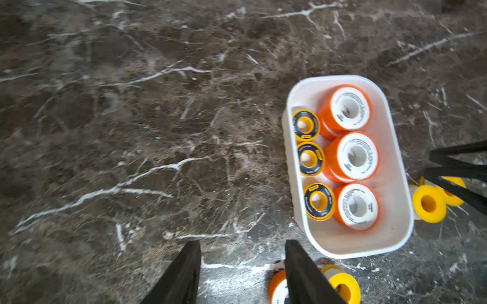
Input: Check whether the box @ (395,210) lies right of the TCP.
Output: yes
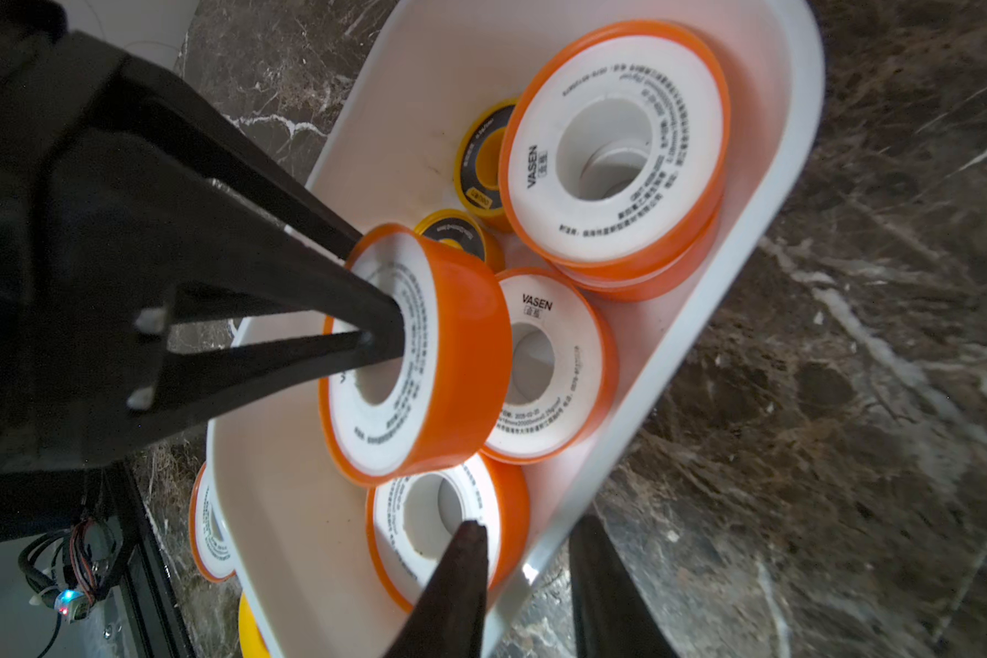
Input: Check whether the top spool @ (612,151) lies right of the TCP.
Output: yes
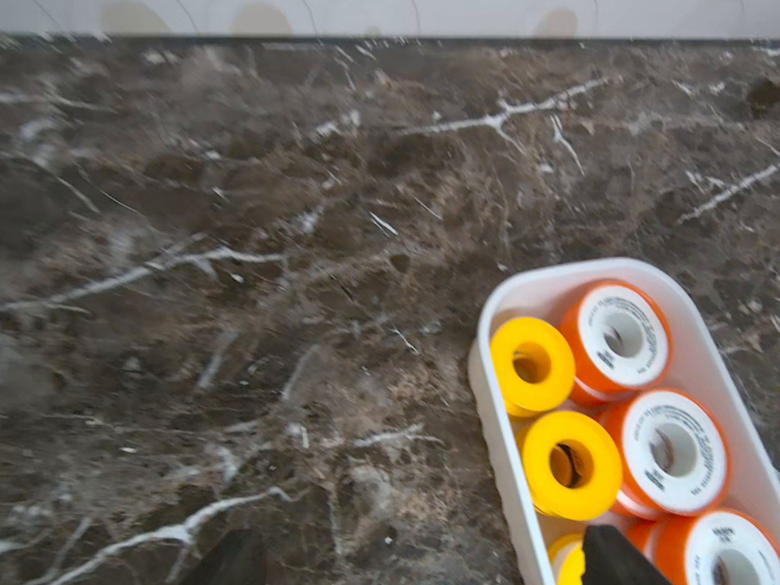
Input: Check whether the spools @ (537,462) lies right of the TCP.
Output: yes
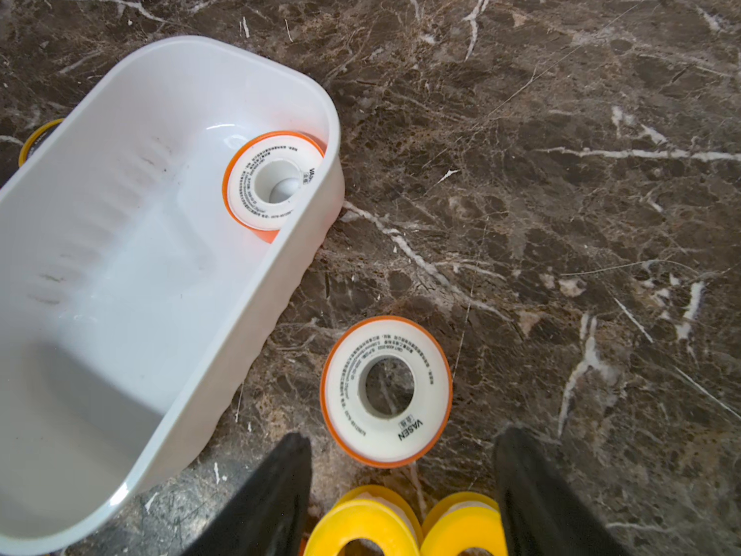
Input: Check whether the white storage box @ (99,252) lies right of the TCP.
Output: no
